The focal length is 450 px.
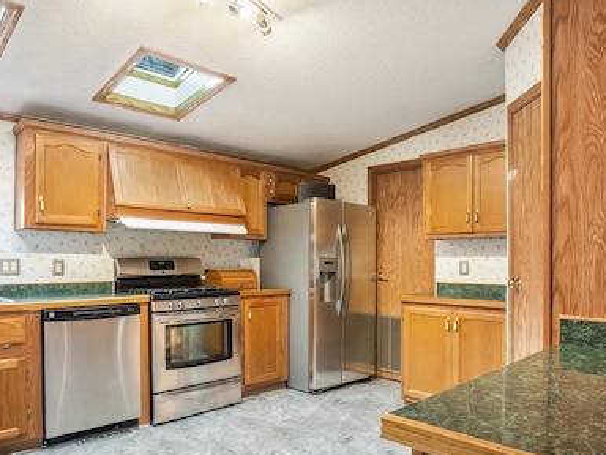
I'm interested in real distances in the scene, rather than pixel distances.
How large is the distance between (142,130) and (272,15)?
67.1 inches

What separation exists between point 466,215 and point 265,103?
1.80 m

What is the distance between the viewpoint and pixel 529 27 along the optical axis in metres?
2.54

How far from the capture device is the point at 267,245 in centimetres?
449

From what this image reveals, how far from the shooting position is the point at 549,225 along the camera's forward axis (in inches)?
60.7

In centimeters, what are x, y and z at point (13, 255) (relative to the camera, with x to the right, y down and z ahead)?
(-203, 20, 324)

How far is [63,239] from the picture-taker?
344 cm

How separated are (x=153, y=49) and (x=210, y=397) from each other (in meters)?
2.47

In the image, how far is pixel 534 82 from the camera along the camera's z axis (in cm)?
239

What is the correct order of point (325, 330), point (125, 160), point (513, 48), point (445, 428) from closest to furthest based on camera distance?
point (445, 428), point (513, 48), point (125, 160), point (325, 330)

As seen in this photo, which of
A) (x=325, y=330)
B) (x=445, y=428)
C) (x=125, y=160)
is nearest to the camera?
(x=445, y=428)

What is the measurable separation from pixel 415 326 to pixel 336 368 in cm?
94

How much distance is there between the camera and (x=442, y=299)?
3478 mm

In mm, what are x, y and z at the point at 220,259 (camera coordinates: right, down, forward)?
(-787, 321, 4353)

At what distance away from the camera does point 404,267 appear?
449 centimetres

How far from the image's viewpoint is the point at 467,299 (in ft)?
11.8

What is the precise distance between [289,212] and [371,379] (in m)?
1.85

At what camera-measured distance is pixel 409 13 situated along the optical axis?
2.59 m

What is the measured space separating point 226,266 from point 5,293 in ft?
5.91

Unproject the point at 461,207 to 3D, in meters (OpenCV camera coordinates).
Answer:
(1.28, -0.15, 3.63)

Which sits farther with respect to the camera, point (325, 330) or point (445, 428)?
point (325, 330)

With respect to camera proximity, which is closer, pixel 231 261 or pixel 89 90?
pixel 89 90
